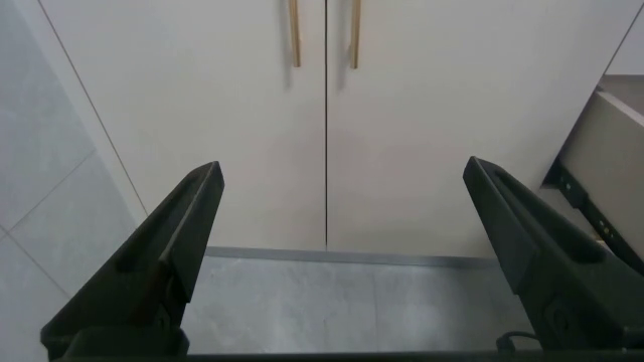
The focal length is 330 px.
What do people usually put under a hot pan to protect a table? A trivet or heatproof mat.
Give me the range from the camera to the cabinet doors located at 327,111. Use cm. 50.7
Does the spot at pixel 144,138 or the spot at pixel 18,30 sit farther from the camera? spot at pixel 144,138
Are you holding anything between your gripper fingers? No, nothing is held.
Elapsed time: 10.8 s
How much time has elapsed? 10.8 seconds have elapsed.
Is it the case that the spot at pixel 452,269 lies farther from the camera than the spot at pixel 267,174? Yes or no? yes
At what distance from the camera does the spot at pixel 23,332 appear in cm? 45.4
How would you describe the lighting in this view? The lighting is soft and a little dim, with faint shadows.
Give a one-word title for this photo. Cabinet
